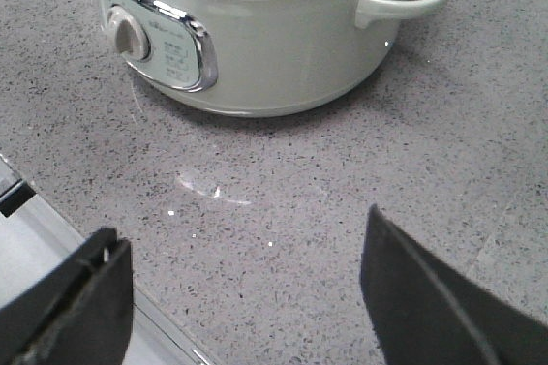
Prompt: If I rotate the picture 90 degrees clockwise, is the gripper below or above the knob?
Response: below

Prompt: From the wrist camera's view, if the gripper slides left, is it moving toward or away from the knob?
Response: toward

